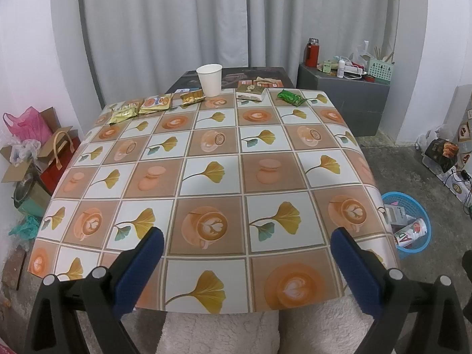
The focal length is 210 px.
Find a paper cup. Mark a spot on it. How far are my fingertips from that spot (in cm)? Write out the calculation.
Where the fingertips would meet: pixel (244, 226), depth ~ 13.1 cm
Paper cup: pixel (210, 74), depth ~ 50.2 cm
Forward = object depth - fingertip depth = 50.2 - 13.1 = 37.1 cm
Right of the fingertips ~ -9.2 cm
Down from the fingertips ~ -30.0 cm
Total distance = sqrt(forward**2 + right**2 + down**2) = sqrt(37.1**2 + (-9.2)**2 + (-30.0)**2) = 48.6 cm
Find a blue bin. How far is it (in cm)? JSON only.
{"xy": [413, 209], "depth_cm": 56.7}
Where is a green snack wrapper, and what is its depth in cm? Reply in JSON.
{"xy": [295, 99], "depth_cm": 50.6}
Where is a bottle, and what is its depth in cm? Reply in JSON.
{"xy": [312, 48], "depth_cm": 103.0}
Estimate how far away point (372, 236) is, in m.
0.230
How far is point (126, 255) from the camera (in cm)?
7.2
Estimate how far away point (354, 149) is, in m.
0.382
